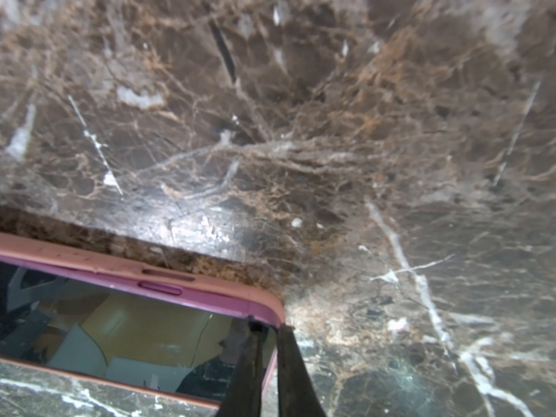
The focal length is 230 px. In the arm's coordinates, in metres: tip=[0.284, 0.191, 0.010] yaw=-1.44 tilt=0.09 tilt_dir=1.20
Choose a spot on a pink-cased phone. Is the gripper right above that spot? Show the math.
Pink-cased phone: at (212, 294)
Where the gripper would land: (269, 308)
Offset right in the image: about -0.022 m
Offset up in the image: about 0.016 m
Image right, in the arm's axes = (cos(yaw), sin(yaw)) = (cos(-1.44), sin(-1.44)) = (0.130, -0.991)
Image up, in the arm's axes = (-sin(yaw), cos(yaw)) = (0.991, 0.130)
Move = offset right * image right + offset up * image up = -0.022 * (0.130, -0.991) + 0.016 * (0.991, 0.130) = (0.013, 0.024) m
Goal = tip + move = (0.284, 0.191) + (0.013, 0.024) = (0.297, 0.215) m
Distance to move = sqrt(0.013^2 + 0.024^2) = 0.027 m
Lined up (within 0.02 m)? 0.027 >= 0.02, so no
